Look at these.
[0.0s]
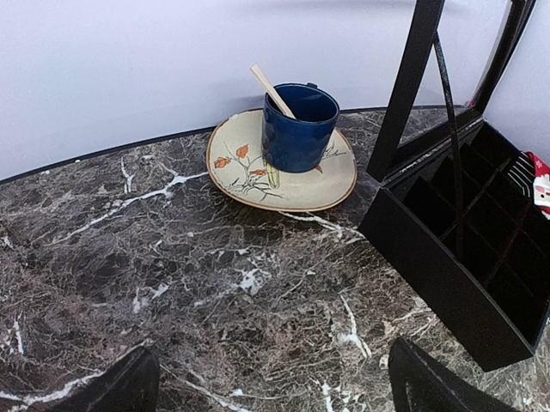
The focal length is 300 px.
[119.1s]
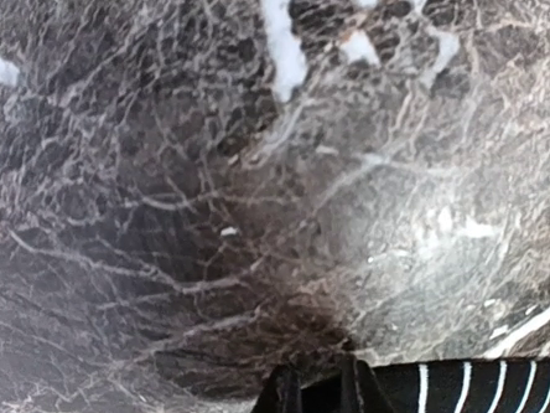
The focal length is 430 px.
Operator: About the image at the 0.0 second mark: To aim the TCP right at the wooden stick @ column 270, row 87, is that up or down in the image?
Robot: up
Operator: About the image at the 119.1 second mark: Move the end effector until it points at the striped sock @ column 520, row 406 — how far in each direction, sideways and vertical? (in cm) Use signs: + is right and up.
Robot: (6.4, -3.3)
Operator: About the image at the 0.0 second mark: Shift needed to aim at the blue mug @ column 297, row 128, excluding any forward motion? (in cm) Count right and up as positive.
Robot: (3.0, 3.6)
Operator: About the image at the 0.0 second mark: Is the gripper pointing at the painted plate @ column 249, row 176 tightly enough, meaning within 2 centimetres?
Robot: nope
